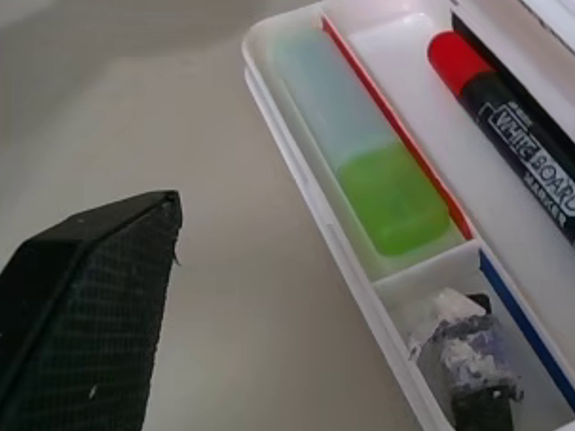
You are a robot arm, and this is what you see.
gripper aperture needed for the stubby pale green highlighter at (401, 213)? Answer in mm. I'd say 25 mm.
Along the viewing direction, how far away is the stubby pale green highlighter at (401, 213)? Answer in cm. Approximately 23.5 cm.
